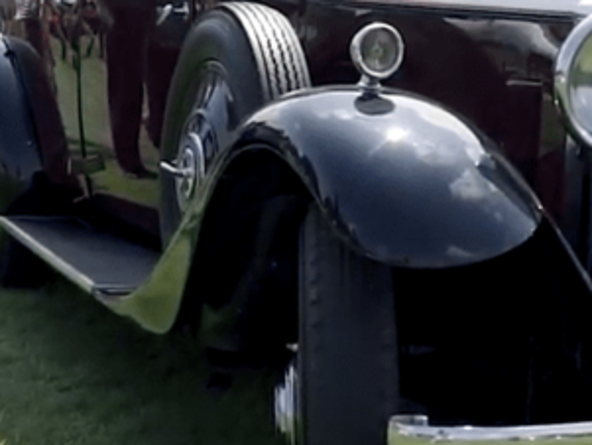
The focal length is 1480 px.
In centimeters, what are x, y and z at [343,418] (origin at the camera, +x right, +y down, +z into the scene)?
(8, 35, 263)

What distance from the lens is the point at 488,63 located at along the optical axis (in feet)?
10.5

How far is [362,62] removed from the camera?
2.93m

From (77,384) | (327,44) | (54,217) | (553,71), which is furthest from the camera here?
(54,217)

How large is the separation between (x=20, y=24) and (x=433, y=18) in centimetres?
276

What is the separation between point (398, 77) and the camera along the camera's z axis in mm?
3491

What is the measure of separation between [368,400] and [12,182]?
2946 millimetres

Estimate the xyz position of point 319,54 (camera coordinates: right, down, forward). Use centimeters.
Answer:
(6, -42, 367)

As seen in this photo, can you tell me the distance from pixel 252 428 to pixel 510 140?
4.24 ft

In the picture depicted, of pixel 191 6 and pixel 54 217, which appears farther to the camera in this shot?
pixel 54 217

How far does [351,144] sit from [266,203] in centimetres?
48

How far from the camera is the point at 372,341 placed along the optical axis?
2.67m

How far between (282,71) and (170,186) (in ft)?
2.33

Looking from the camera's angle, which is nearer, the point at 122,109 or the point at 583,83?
the point at 583,83

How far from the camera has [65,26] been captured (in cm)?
511

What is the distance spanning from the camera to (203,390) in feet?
14.4

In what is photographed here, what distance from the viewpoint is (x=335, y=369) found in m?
2.64

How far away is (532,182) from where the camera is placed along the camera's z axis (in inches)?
121

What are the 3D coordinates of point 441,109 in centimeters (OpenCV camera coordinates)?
(29, -22, 291)

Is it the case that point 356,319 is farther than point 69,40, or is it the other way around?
point 69,40

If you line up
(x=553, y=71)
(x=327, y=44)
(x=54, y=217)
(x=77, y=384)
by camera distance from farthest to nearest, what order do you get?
(x=54, y=217) > (x=77, y=384) > (x=327, y=44) > (x=553, y=71)

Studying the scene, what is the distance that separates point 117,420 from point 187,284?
2.98ft

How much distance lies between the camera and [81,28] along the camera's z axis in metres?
4.96
